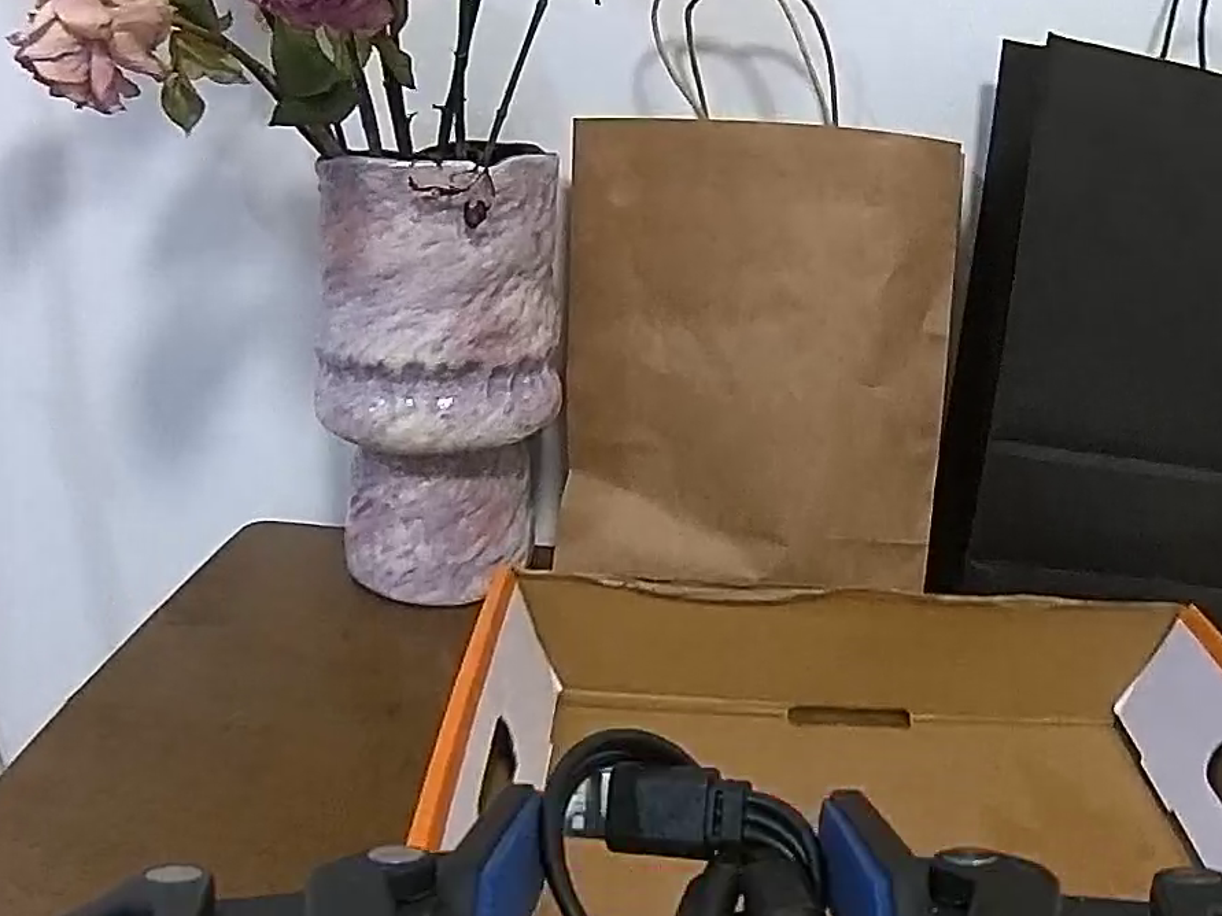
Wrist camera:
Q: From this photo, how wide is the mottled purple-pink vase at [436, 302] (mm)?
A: 125 mm
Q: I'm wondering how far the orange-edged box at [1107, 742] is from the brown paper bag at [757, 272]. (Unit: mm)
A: 289 mm
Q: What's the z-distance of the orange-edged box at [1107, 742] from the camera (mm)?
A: 460 mm
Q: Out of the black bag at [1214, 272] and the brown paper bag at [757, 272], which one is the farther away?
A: The brown paper bag
